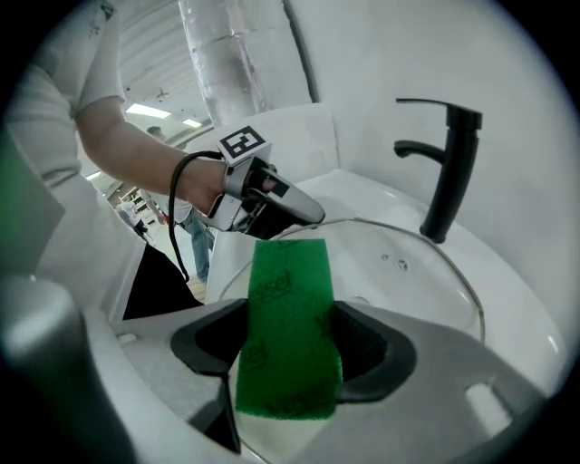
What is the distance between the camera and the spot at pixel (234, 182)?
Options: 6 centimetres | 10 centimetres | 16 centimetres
16 centimetres
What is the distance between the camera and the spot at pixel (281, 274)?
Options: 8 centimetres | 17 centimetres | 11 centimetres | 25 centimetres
11 centimetres
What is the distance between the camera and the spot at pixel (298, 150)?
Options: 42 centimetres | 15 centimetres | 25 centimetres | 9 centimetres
42 centimetres
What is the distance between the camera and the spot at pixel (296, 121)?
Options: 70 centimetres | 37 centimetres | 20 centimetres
37 centimetres
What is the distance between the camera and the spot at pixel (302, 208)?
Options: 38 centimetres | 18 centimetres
18 centimetres
